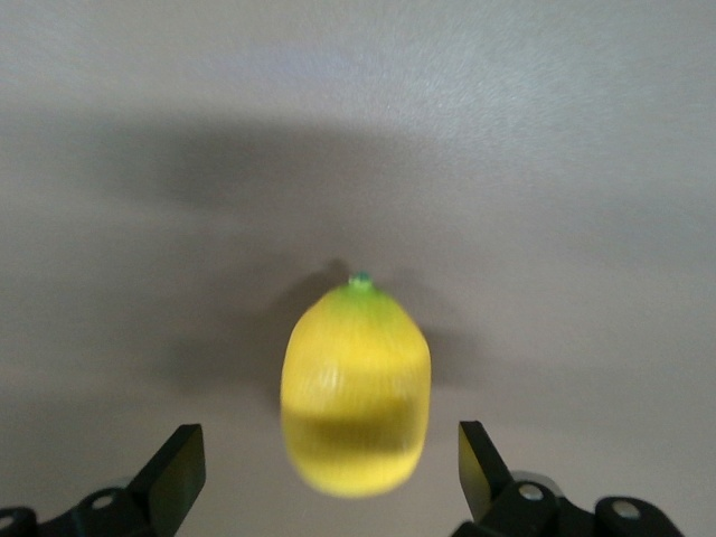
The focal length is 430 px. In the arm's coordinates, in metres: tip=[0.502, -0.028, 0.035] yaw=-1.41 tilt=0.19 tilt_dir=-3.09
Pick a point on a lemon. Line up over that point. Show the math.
Lemon: pixel (356, 364)
Spot straight below the gripper: (332, 427)
Error right in the image ~ 0.011 m
Error up in the image ~ 0.035 m
Image right, in the arm's axes = (cos(yaw), sin(yaw)) = (cos(-1.41), sin(-1.41)) = (0.160, -0.987)
Image up, in the arm's axes = (-sin(yaw), cos(yaw)) = (0.987, 0.160)
Move = error right * image right + error up * image up = 0.011 * (0.160, -0.987) + 0.035 * (0.987, 0.160) = (0.036, -0.005) m
Target = tip + move = (0.502, -0.028) + (0.036, -0.005) = (0.538, -0.033) m
Distance to move = sqrt(0.036**2 + (-0.005)**2) = 0.036 m
Lined up to begin with (within 0.02 m)? 0.036 >= 0.02, so no
